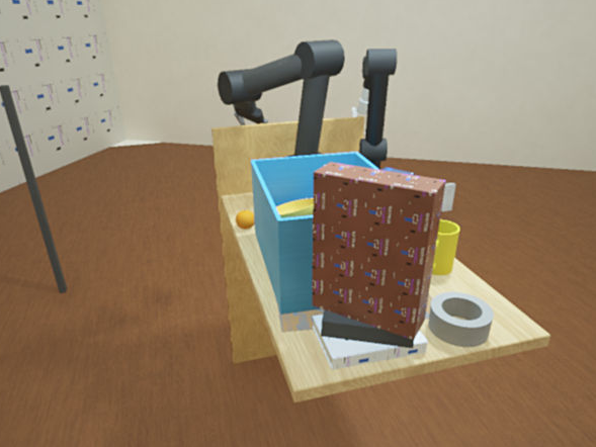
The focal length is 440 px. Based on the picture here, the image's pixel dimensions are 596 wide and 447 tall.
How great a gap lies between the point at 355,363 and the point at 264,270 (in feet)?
1.253

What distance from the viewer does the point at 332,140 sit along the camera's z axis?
159.2 centimetres

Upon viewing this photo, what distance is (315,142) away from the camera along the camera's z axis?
1420 millimetres

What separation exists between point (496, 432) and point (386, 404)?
387mm

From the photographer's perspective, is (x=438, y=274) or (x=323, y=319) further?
(x=438, y=274)

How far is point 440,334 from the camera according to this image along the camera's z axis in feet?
2.811

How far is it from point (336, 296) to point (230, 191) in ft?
2.769

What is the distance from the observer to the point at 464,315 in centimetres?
91.7

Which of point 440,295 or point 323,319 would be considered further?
point 440,295

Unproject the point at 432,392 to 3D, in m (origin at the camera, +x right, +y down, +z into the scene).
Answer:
(0.528, 0.666, 1.739)

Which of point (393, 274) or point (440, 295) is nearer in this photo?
point (393, 274)

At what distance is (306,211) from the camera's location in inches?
43.78

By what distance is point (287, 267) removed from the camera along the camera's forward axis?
34.99 inches

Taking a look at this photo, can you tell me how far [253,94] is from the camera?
139.8 centimetres

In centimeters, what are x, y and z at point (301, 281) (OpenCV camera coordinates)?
(0.6, 12.0, 91.0)

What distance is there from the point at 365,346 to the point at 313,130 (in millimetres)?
784

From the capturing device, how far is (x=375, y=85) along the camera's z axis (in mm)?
1244
